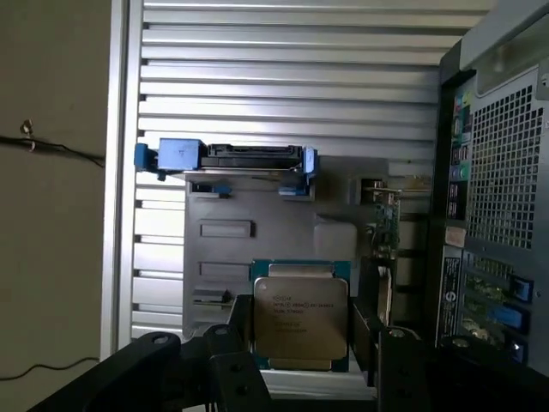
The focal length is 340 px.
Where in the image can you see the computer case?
(501, 197)

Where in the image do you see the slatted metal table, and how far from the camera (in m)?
(292,77), 0.361 m

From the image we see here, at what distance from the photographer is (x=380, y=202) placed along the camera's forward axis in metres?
0.308

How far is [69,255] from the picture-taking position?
4.090 feet

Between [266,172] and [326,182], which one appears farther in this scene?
[326,182]

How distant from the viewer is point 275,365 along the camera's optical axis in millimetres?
138

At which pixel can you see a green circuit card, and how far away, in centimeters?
(388, 225), 29.3 centimeters

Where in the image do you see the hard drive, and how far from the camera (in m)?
(248,156), 0.213 m

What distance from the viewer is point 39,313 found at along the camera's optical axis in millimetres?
1263

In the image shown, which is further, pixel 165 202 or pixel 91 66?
pixel 91 66

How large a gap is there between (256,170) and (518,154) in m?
0.183

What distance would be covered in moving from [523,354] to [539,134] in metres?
0.140

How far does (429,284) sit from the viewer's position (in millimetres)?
342

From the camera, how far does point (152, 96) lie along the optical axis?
14.66 inches

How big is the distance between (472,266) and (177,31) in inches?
14.85

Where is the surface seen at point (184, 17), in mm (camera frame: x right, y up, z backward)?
(-98, 210, -366)

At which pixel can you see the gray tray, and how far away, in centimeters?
[283,235], 36.0 centimeters

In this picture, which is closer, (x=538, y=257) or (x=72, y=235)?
(x=538, y=257)

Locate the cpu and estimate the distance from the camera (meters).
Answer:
(300, 309), 0.138 meters

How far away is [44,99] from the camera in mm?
1247

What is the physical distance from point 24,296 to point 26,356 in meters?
0.230

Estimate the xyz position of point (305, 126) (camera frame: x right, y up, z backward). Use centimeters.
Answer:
(3.4, 8.9, -36.2)

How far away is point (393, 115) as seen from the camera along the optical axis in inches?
14.01
